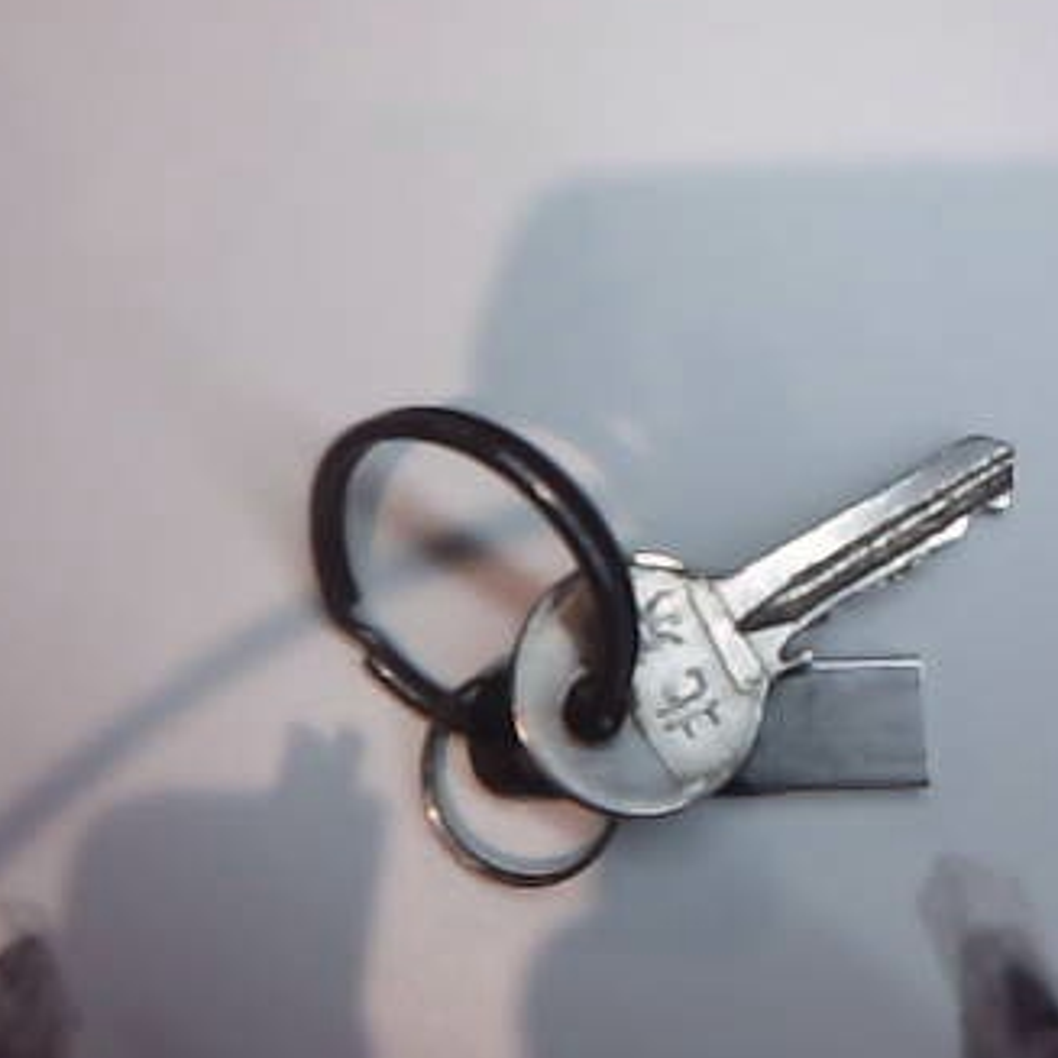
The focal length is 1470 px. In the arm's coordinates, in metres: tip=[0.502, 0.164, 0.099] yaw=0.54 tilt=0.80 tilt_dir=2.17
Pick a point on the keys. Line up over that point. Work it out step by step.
Keys: at (648, 651)
Going straight down, the gripper lands at: (590, 885)
Offset right in the image ≈ 0.006 m
Offset up in the image ≈ 0.022 m
Image right, in the arm's axes = (cos(yaw), sin(yaw)) = (cos(0.54), sin(0.54)) = (0.858, 0.514)
Image up, in the arm's axes = (-sin(yaw), cos(yaw)) = (-0.514, 0.858)
Move = offset right × image right + offset up × image up = 0.006 × (0.858, 0.514) + 0.022 × (-0.514, 0.858) = (-0.006, 0.022) m
New position = tip + move = (0.502, 0.164) + (-0.006, 0.022) = (0.496, 0.186) m
Length of the move = √((-0.006)² + 0.022²) = 0.023 m
Lined up already (within 0.02 m)? 0.023 ≥ 0.02, so no
